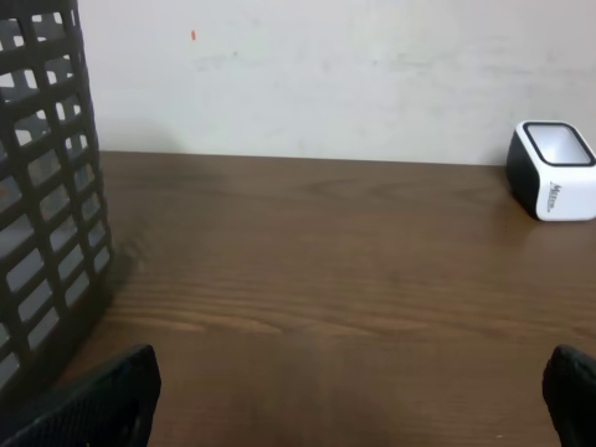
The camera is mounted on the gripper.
Input: What's the distance from the claw tips to the grey basket at column 31, row 252?
Output: 23.0 cm.
